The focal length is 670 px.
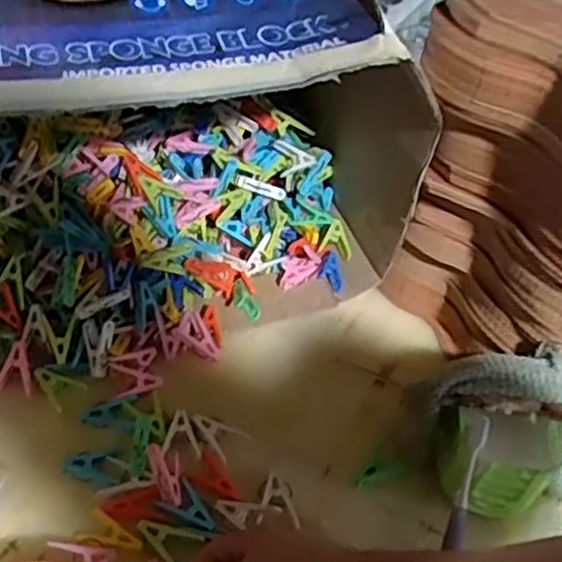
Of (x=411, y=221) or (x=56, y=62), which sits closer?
(x=56, y=62)

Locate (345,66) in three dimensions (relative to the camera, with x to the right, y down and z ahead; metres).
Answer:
(0.046, -0.160, 0.524)

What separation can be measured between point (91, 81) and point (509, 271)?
39.6 centimetres

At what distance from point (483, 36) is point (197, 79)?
221 millimetres

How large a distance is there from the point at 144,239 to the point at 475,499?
407mm

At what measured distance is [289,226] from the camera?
2.562 feet

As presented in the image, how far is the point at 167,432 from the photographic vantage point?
1.993ft

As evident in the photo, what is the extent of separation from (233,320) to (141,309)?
103mm

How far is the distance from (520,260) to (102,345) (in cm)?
38.9

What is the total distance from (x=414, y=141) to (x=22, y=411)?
44.1cm

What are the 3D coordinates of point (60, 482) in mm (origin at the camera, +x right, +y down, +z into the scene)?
(-198, 181, 568)

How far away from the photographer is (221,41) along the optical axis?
546 mm

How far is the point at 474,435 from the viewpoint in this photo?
53.8cm

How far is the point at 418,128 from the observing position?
0.62 meters

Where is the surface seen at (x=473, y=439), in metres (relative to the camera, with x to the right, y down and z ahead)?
(0.148, 0.126, 0.538)

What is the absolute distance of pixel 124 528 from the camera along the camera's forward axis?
529mm

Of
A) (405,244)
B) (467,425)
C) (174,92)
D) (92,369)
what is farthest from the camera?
(405,244)

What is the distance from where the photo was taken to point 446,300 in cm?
72.9

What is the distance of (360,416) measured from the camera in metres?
0.66

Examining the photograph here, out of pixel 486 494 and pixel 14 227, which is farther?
pixel 14 227

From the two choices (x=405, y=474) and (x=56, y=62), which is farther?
(x=405, y=474)

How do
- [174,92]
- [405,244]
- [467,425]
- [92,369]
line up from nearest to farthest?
[174,92]
[467,425]
[92,369]
[405,244]

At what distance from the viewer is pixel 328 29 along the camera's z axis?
1.855ft
